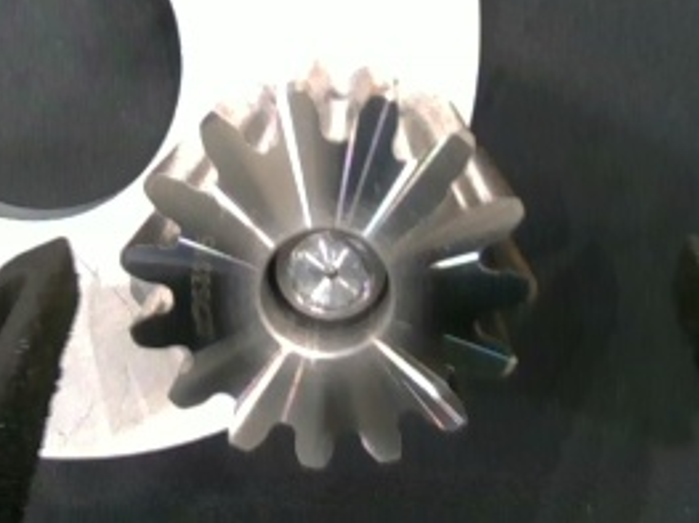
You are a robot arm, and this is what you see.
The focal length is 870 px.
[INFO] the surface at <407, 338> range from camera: 10.9 cm
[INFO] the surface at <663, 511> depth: 16.2 cm
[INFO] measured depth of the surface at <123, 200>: 13.5 cm
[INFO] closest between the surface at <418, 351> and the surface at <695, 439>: the surface at <418, 351>
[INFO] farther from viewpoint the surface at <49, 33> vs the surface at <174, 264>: the surface at <49, 33>
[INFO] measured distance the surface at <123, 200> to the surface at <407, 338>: 5.4 cm
